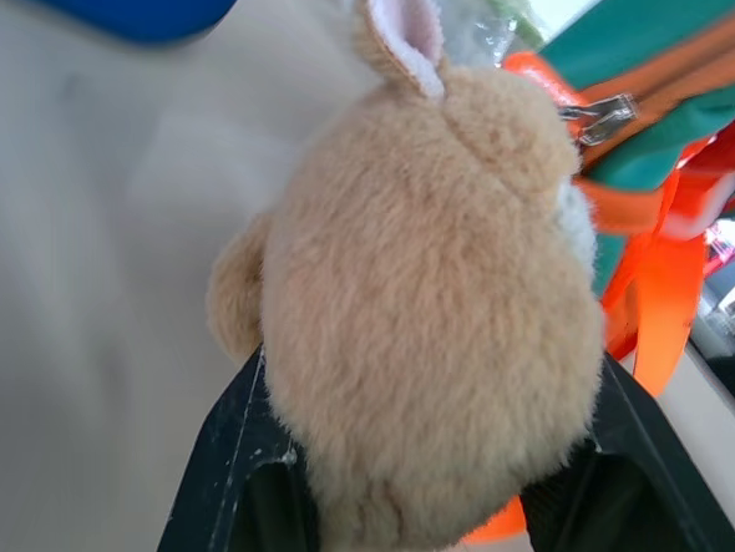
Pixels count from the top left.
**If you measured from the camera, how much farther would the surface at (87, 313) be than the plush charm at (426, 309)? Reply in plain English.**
Close to 8.3 centimeters.

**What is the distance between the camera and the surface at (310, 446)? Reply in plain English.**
The depth is 6.1 centimeters.

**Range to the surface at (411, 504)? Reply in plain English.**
Close to 6.1 centimeters.

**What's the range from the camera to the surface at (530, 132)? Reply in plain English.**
I'd estimate 6.9 centimeters.

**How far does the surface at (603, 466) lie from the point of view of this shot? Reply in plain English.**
Close to 6.1 centimeters.

